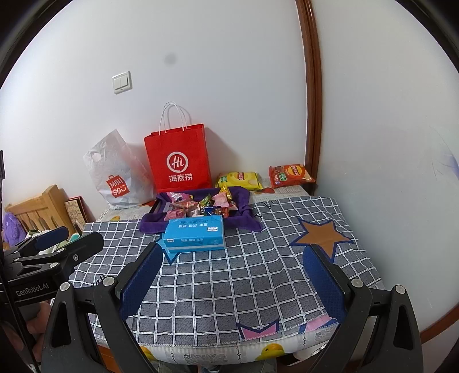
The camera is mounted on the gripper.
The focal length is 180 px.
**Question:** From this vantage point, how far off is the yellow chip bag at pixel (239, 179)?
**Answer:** 72.9 centimeters.

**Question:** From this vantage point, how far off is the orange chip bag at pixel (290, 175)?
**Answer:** 73.8 centimeters.

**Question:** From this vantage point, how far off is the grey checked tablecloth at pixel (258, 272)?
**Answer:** 36.9 centimeters.

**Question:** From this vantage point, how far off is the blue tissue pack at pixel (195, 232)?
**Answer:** 43.0 centimeters.

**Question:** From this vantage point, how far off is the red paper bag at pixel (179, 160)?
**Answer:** 63.4 centimeters.

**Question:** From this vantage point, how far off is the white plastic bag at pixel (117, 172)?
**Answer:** 57.3 centimeters.

